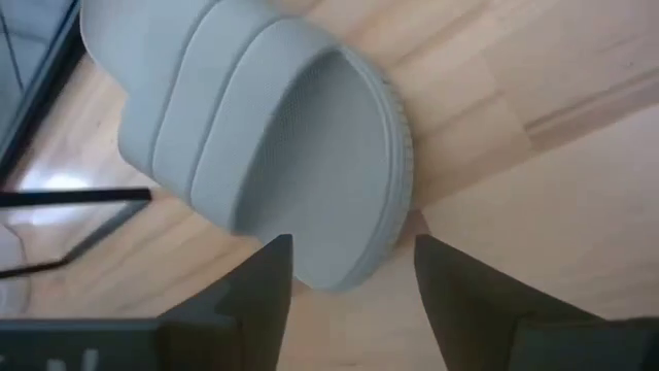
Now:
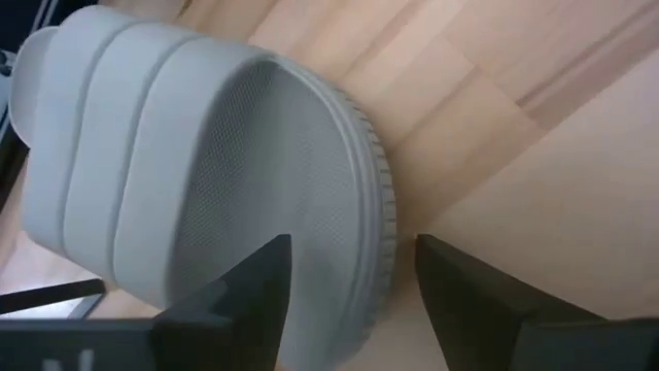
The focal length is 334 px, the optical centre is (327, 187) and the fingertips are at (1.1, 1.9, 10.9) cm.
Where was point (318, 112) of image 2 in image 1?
[368, 105]
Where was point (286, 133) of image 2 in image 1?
[340, 114]
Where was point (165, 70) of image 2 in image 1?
[253, 47]
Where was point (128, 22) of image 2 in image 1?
out of view
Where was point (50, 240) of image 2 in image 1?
[142, 160]
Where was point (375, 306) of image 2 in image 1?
[382, 256]
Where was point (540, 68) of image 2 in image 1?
[548, 103]
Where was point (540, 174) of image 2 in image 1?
[525, 184]
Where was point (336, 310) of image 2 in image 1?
[351, 259]
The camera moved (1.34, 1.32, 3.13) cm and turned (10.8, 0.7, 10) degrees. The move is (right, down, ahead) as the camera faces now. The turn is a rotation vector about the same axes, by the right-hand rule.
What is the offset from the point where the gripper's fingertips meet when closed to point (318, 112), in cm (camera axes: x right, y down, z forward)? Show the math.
In image 1: (368, 105)
Lens distortion: small
Corrected for the turn = (368, 105) rotated by (-10.8, -0.7, -10) degrees = (354, 164)
Shift in y = 164 - 112 = 52 px
Pixels from centre = 164 - 187 = -23 px
Depth = (focal length · move down - pixels from centre · move ahead) / shift = (334 · 1.32 - (-23) · 3.13) / 52 = (440.88 - (-71.99)) / 52 = 512.87 / 52 = 9.9 cm
Right of the camera = (x - centre x) · depth / focal length = (318 - 327) · 9.9 / 334 = -0.3 cm
Down from the camera = (y - centre y) · depth / focal length = (112 - 187) · 9.9 / 334 = -2.2 cm
From the fingertips = (right, down, depth) - fingertips = (-0.3, -2.2, 9.9) - (1.1, 1.9, 10.9) = (-1.4, -4.1, -1.0) cm
Between the fingers? no
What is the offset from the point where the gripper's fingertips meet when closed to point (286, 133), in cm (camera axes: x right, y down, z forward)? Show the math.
In image 1: (340, 114)
Lens distortion: small
Corrected for the turn = (340, 114) rotated by (-10.8, -0.7, -10) degrees = (329, 177)
Shift in y = 177 - 133 = 44 px
Pixels from centre = 177 - 187 = -10 px
Depth = (focal length · move down - pixels from centre · move ahead) / shift = (334 · 1.32 - (-10) · 3.13) / 44 = (440.88 - (-31.3)) / 44 = 472.18 / 44 = 10.7 cm
Right of the camera = (x - centre x) · depth / focal length = (286 - 327) · 10.7 / 334 = -1.3 cm
Down from the camera = (y - centre y) · depth / focal length = (133 - 187) · 10.7 / 334 = -1.7 cm
From the fingertips = (right, down, depth) - fingertips = (-1.3, -1.7, 10.7) - (1.1, 1.9, 10.9) = (-2.4, -3.6, -0.2) cm
Between the fingers? no
